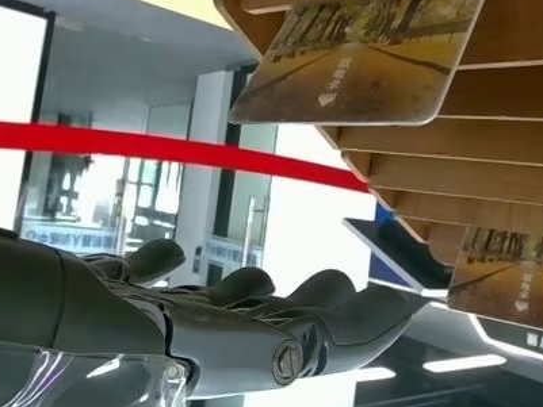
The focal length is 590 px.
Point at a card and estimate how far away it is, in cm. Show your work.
Pixel: (530, 279)
Edges: (523, 323), (542, 237)
Size in pixels = √((542 - 523)² + (323 - 237)²) = 88 px
Real size ≈ 3.2 cm
Distance = focal length × real size / size in pixels = 590 × 3.2 / 88 = 21.5 cm
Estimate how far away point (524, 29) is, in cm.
13.5
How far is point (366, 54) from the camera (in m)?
0.13
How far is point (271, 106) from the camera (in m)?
0.13
